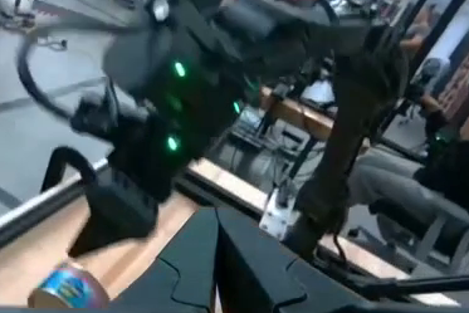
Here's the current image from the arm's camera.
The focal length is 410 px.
What's the camera depth reading for the can?
A) 98 millimeters B) 158 millimeters C) 409 millimeters D) 254 millimeters
Answer: C)
Left of the end effector or right of it, where's the can?
A) right B) left
Answer: B)
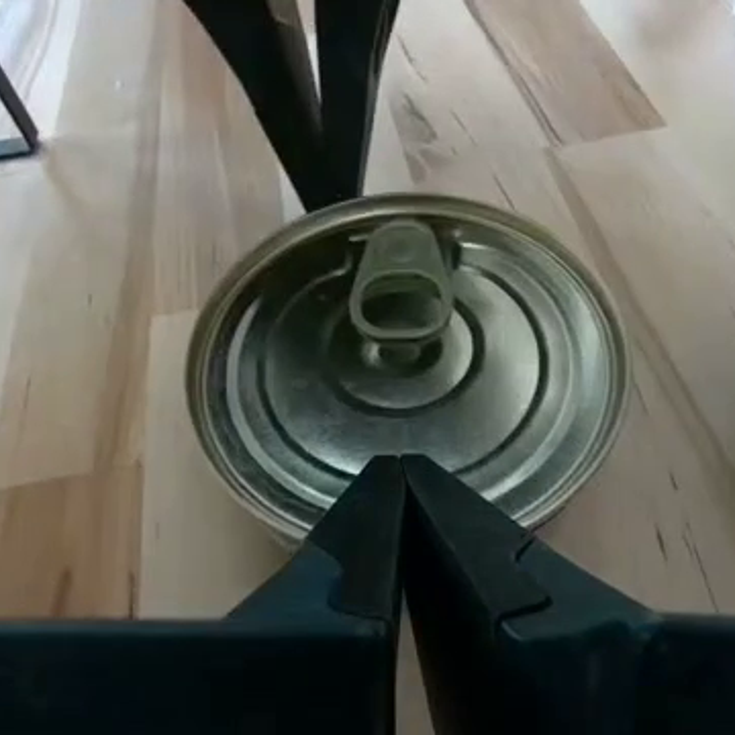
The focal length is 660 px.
What's the camera depth reading for the can near (407, 333)?
A) 60 millimeters B) 121 millimeters
Answer: B)
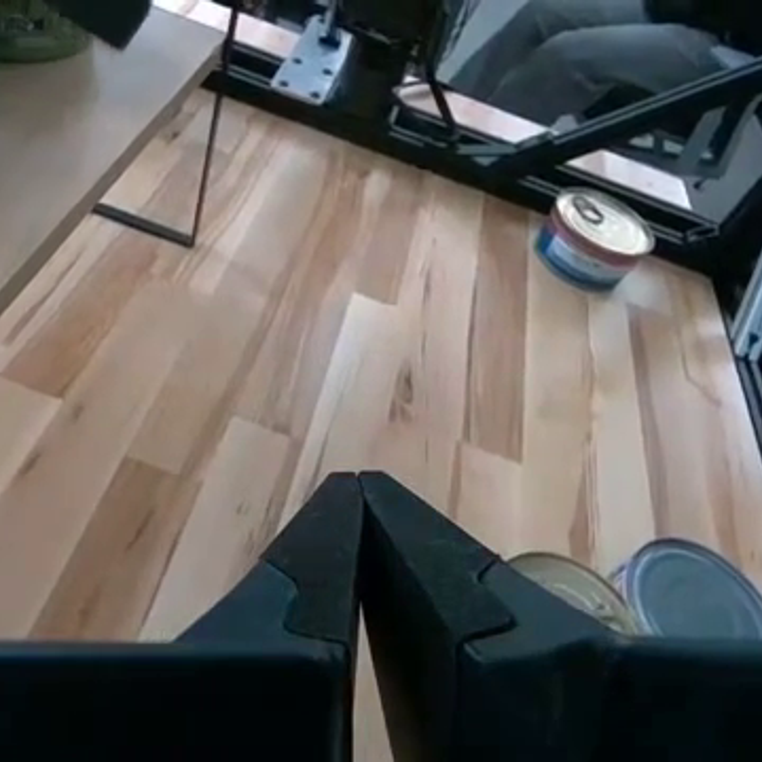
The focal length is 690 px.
What's the camera depth reading for the can near (693, 600)?
A) 352 millimeters B) 94 millimeters C) 181 millimeters D) 48 millimeters
Answer: A)
